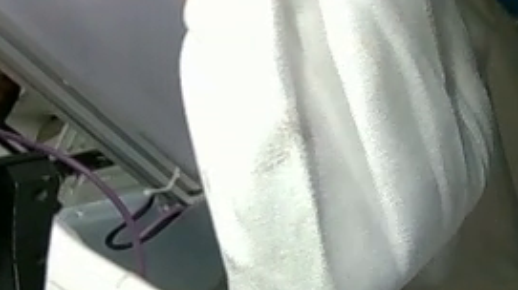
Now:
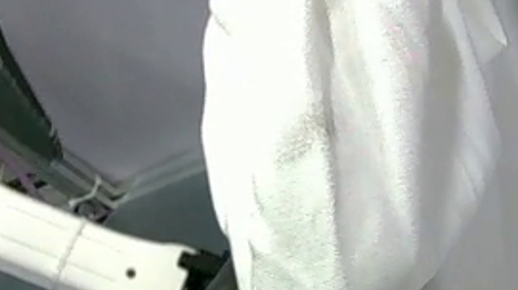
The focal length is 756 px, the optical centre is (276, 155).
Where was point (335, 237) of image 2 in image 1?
moved
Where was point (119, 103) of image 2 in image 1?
hidden
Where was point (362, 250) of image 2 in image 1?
moved
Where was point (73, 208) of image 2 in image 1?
[147, 199]
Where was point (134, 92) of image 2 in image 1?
hidden
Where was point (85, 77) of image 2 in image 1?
[167, 70]
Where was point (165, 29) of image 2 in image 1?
hidden
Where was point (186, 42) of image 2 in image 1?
hidden
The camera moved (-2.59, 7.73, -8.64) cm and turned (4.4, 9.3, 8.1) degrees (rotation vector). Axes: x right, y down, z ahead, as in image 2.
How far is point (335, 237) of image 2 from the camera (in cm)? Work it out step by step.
Match in image 1: it moved, so can't triangulate
Depth ≈ 8.8 cm
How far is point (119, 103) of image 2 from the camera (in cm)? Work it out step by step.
Match in image 1: hidden, so can't triangulate
Depth ≈ 80.6 cm
